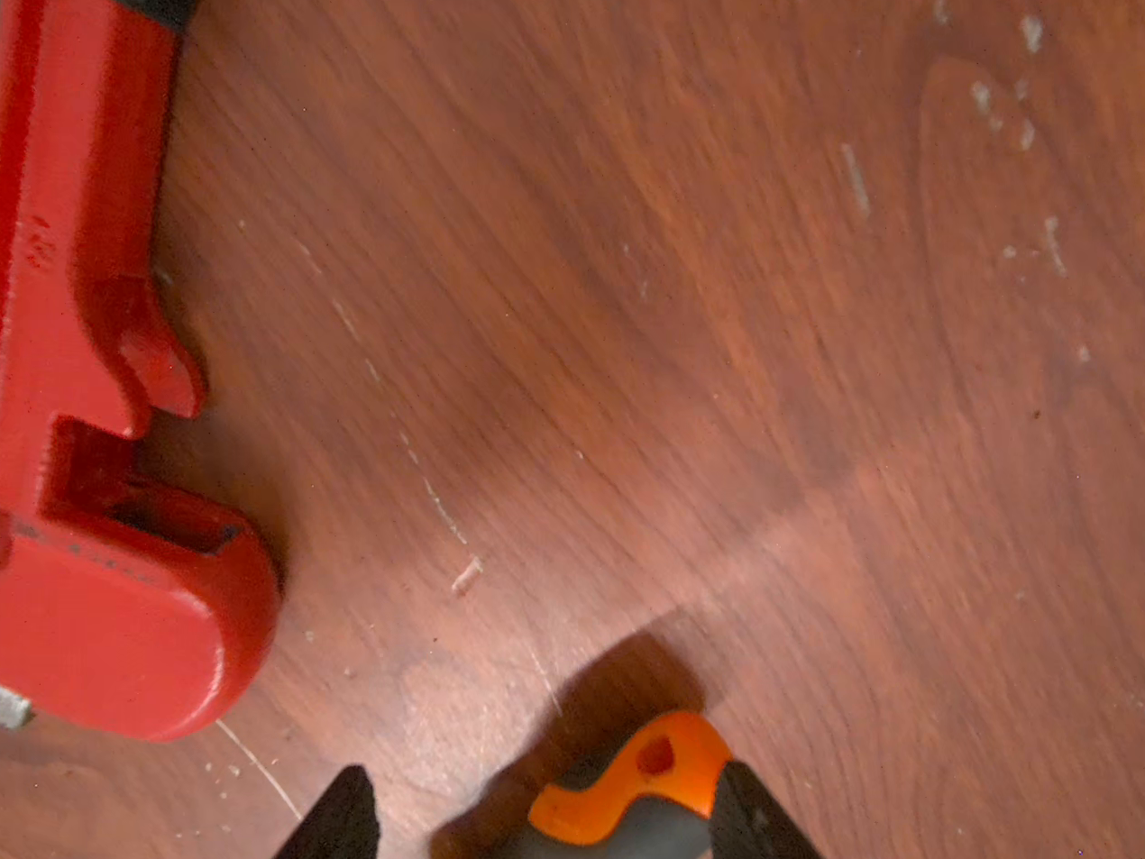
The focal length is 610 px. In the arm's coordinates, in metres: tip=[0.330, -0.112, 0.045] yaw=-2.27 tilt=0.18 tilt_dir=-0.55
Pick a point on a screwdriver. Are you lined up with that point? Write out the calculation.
Screwdriver: at (617, 828)
Where the gripper would land: (544, 664)
Offset right in the image ≈ 0.013 m
Offset up in the image ≈ -0.012 m
Image right, in the arm's axes = (cos(yaw), sin(yaw)) = (cos(-2.27), sin(-2.27)) = (-0.644, -0.765)
Image up, in the arm's axes = (-sin(yaw), cos(yaw)) = (0.765, -0.644)
Move = offset right * image right + offset up * image up = 0.013 * (-0.644, -0.765) + (-0.012) * (0.765, -0.644) = (-0.018, -0.002) m
Goal = tip + move = (0.330, -0.112) + (-0.018, -0.002) = (0.312, -0.114) m
Distance to move = sqrt((-0.018)^2 + (-0.002)^2) = 0.018 m
Lined up (within 0.02 m)? 0.018 < 0.02, so yes
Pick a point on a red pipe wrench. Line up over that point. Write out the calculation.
Red pipe wrench: at (87, 603)
Where the gripper would land: (544, 664)
Offset right in the image ≈ -0.075 m
Offset up in the image ≈ 0.024 m
Image right, in the arm's axes = (cos(yaw), sin(yaw)) = (cos(-2.27), sin(-2.27)) = (-0.644, -0.765)
Image up, in the arm's axes = (-sin(yaw), cos(yaw)) = (0.765, -0.644)
Move = offset right * image right + offset up * image up = -0.075 * (-0.644, -0.765) + 0.024 * (0.765, -0.644) = (0.067, 0.042) m
Goal = tip + move = (0.330, -0.112) + (0.067, 0.042) = (0.397, -0.070) m
Distance to move = sqrt(0.067^2 + 0.042^2) = 0.079 m
Already lined up (within 0.02 m)? 0.079 >= 0.02, so no
